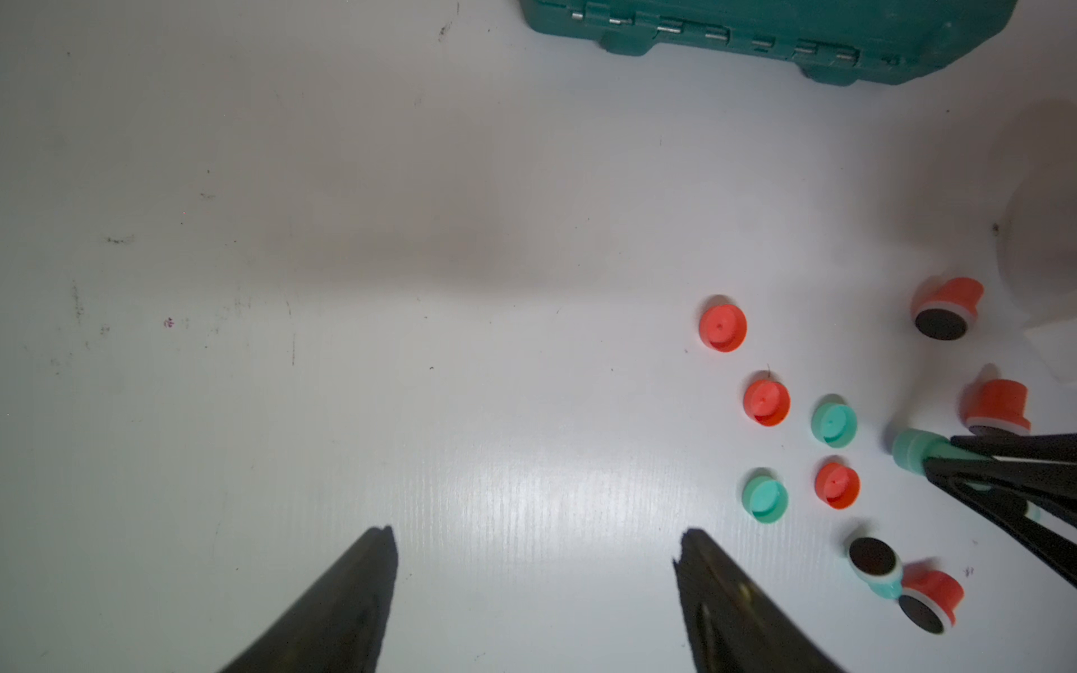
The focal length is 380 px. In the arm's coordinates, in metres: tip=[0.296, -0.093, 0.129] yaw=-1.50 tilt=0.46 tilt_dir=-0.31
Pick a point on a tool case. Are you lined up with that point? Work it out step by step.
Tool case: at (877, 40)
Spot straight below the gripper: (499, 420)
Offset right in the picture ≈ 0.184 m
Offset up in the picture ≈ 0.183 m
Picture right, in the arm's axes = (cos(yaw), sin(yaw)) = (cos(-1.50), sin(-1.50)) = (0.071, -0.997)
Picture up, in the arm's axes = (-sin(yaw), cos(yaw)) = (0.997, 0.071)
Move = offset right * picture right + offset up * picture up = 0.184 * (0.071, -0.997) + 0.183 * (0.997, 0.071) = (0.196, -0.170) m
New position = tip + move = (0.296, -0.093) + (0.196, -0.170) = (0.492, -0.263) m
Distance to move = sqrt(0.196^2 + (-0.170)^2) = 0.259 m
Lined up (within 0.02 m)? 0.259 >= 0.02, so no
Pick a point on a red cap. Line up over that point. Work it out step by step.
Red cap: at (723, 323)
Spot straight below the gripper: (499, 420)
Offset right in the picture ≈ 0.134 m
Offset up in the picture ≈ 0.051 m
Picture right, in the arm's axes = (cos(yaw), sin(yaw)) = (cos(-1.50), sin(-1.50)) = (0.071, -0.997)
Picture up, in the arm's axes = (-sin(yaw), cos(yaw)) = (0.997, 0.071)
Move = offset right * picture right + offset up * picture up = 0.134 * (0.071, -0.997) + 0.051 * (0.997, 0.071) = (0.060, -0.130) m
New position = tip + move = (0.296, -0.093) + (0.060, -0.130) = (0.356, -0.223) m
Distance to move = sqrt(0.060^2 + (-0.130)^2) = 0.143 m
Lined up to begin with (within 0.02 m)? 0.143 >= 0.02, so no
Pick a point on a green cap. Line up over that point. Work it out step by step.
Green cap: at (836, 416)
Spot straight below the gripper: (499, 420)
Offset right in the picture ≈ 0.216 m
Offset up in the picture ≈ -0.005 m
Picture right, in the arm's axes = (cos(yaw), sin(yaw)) = (cos(-1.50), sin(-1.50)) = (0.071, -0.997)
Picture up, in the arm's axes = (-sin(yaw), cos(yaw)) = (0.997, 0.071)
Move = offset right * picture right + offset up * picture up = 0.216 * (0.071, -0.997) + (-0.005) * (0.997, 0.071) = (0.010, -0.216) m
New position = tip + move = (0.296, -0.093) + (0.010, -0.216) = (0.306, -0.309) m
Distance to move = sqrt(0.010^2 + (-0.216)^2) = 0.216 m
Lined up to begin with (within 0.02 m)? 0.216 >= 0.02, so no
